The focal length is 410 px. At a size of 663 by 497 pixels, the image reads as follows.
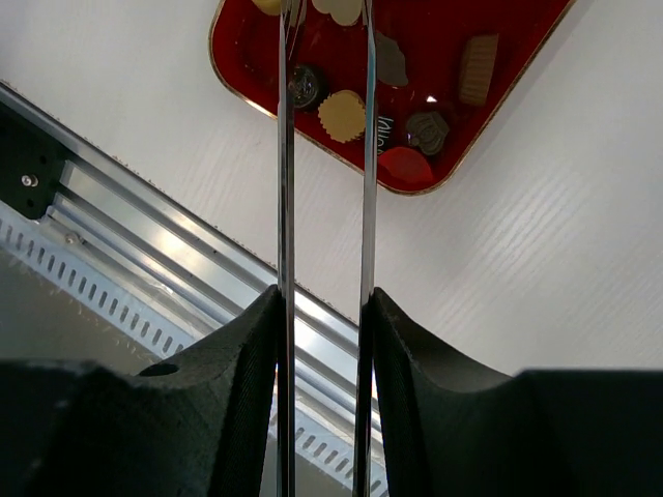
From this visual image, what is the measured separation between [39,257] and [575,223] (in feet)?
1.35

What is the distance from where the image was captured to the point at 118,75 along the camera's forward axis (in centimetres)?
28.1

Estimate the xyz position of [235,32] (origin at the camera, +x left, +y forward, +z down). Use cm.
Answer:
(6.0, 24.9, -13.3)

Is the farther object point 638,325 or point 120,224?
point 120,224

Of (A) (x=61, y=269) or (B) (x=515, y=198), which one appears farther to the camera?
(A) (x=61, y=269)

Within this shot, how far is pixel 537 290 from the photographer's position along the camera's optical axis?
0.26 metres

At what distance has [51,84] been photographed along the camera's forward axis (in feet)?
0.97

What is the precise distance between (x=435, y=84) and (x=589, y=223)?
0.12 metres

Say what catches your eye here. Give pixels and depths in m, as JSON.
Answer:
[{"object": "aluminium rail", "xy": [155, 238], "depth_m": 0.314}, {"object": "red tray", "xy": [440, 37], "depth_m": 0.229}]

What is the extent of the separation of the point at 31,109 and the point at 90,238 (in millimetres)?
105

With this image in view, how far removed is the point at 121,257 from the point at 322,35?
0.23 m

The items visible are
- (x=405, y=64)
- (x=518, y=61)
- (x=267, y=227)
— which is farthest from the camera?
(x=267, y=227)

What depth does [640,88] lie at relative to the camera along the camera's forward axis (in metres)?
0.22

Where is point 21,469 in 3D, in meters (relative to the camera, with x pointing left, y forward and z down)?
(0.023, 0.030, 0.016)

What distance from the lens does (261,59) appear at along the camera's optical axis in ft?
0.84

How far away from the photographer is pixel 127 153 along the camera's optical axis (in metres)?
0.30

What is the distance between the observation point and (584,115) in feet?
0.74

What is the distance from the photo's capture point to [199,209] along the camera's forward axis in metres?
0.30
